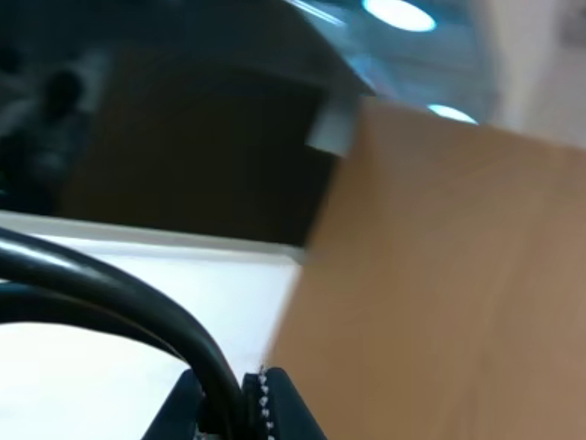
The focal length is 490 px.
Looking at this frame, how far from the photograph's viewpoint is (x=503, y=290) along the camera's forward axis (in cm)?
97.7

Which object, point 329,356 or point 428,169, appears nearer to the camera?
point 428,169

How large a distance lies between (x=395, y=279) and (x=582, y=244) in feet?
1.107

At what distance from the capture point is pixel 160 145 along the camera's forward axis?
30.42 inches

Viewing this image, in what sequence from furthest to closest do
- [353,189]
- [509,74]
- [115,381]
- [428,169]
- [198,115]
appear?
1. [509,74]
2. [353,189]
3. [428,169]
4. [198,115]
5. [115,381]

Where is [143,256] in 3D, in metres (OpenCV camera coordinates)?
(-0.220, 0.054, 0.701)

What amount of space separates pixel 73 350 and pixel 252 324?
0.496 m

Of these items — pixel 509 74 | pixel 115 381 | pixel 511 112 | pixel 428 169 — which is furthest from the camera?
pixel 511 112

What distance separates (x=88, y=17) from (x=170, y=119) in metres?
0.207

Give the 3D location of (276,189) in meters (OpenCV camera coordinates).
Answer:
(-0.040, -0.068, 1.093)

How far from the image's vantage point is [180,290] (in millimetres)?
799

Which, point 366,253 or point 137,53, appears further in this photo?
point 366,253

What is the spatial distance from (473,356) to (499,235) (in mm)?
239

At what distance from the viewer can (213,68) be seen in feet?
2.696

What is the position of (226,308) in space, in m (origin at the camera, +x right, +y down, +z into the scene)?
(-0.132, 0.173, 0.951)

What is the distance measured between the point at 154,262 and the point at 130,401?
242 mm

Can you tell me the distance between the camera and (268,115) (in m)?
0.985

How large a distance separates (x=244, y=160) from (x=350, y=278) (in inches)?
14.22

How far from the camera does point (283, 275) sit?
3.727ft

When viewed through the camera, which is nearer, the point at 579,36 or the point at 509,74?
the point at 509,74

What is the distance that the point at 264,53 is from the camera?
920 millimetres

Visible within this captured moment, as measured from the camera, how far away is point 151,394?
0.813 m

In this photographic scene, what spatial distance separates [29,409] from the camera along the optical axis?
58.9 centimetres
